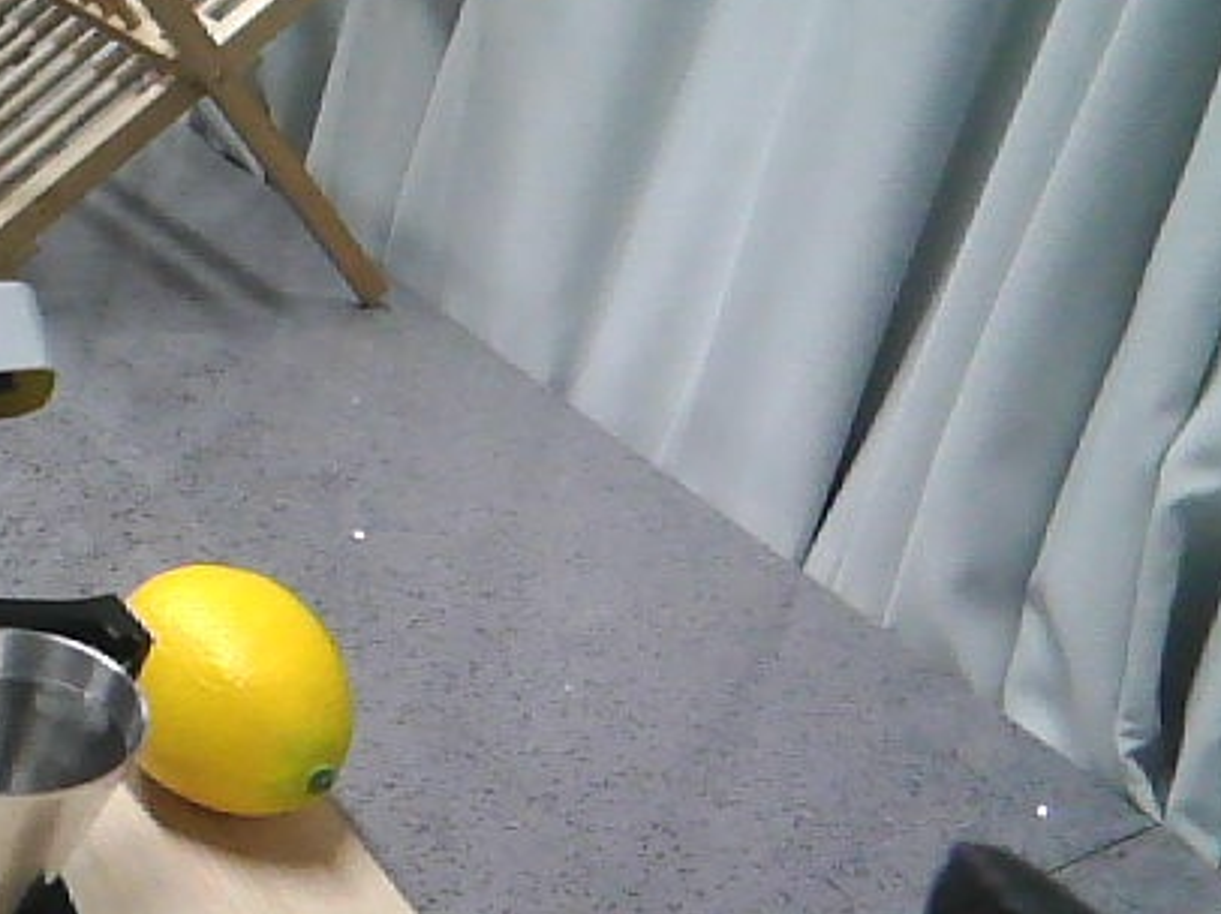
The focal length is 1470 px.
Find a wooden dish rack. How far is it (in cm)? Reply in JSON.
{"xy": [70, 1], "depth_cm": 78.5}
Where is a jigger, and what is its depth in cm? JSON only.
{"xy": [10, 729], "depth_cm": 27.0}
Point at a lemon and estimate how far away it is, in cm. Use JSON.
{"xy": [245, 677], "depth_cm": 40.3}
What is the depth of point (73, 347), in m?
0.745
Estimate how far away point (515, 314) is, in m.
0.877
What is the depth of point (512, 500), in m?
0.716
